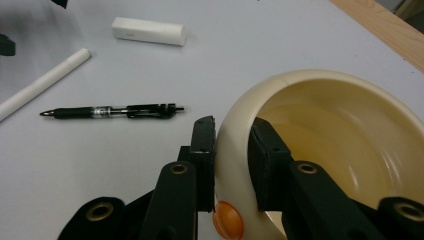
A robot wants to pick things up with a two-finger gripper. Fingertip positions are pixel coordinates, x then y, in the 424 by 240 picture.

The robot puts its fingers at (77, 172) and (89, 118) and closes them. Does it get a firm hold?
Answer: No

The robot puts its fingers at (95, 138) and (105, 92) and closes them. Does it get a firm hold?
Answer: Yes

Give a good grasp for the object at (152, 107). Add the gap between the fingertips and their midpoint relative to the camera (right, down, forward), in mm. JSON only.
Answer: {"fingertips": [[107, 138], [116, 91]], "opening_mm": 56, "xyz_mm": [-102, -7, 223]}

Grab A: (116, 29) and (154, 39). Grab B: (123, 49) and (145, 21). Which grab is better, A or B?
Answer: B

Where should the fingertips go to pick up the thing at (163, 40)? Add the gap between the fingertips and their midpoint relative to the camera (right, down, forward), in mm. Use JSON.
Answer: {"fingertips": [[128, 54], [166, 20]], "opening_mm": 73, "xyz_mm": [-79, -106, 272]}

